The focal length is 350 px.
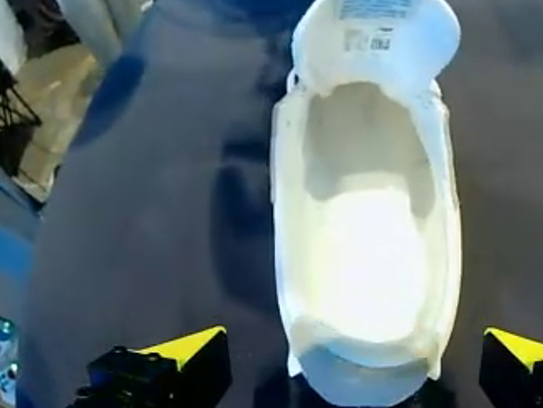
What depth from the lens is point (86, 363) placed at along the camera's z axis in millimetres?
243

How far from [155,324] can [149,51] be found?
33.8 centimetres

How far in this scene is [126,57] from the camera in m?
0.421

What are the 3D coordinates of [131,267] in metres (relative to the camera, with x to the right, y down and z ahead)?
(-0.117, 0.050, 0.271)

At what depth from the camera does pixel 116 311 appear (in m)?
0.257

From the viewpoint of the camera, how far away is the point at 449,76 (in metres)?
0.292

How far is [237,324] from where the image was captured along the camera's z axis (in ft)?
0.759

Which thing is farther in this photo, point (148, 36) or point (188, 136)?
point (148, 36)

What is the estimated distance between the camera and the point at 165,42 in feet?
1.364

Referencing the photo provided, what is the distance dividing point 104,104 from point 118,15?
51.81 inches

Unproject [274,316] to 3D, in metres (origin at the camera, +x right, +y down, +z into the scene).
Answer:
(0.000, 0.074, 0.228)

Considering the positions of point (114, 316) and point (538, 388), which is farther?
point (114, 316)

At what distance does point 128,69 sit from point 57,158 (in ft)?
4.966

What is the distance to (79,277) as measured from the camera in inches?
11.01

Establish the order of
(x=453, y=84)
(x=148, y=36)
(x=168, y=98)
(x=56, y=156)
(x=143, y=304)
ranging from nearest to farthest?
(x=143, y=304), (x=453, y=84), (x=168, y=98), (x=148, y=36), (x=56, y=156)

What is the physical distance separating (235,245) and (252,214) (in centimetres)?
2.7

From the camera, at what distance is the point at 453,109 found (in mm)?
272

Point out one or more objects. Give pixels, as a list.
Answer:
- shoe [367,214]
